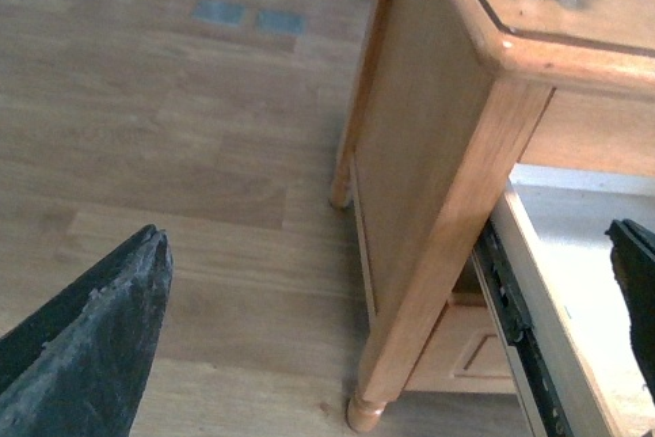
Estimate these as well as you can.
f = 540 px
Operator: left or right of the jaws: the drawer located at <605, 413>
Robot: right
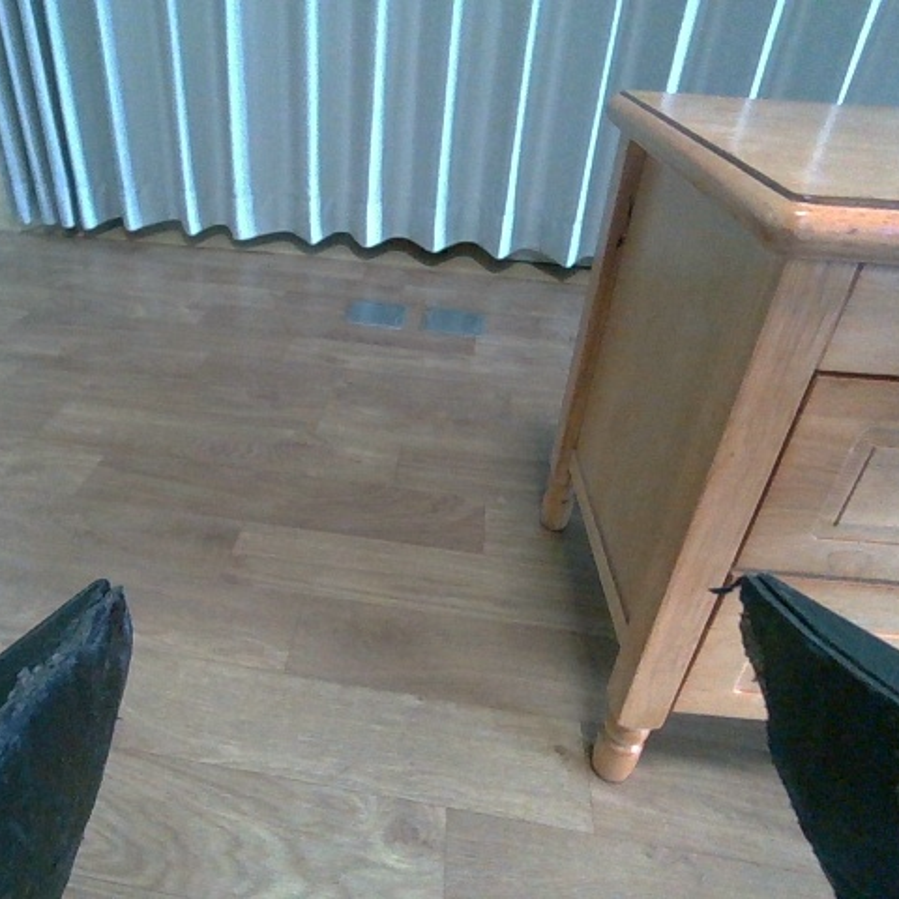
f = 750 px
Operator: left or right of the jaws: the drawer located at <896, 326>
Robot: right
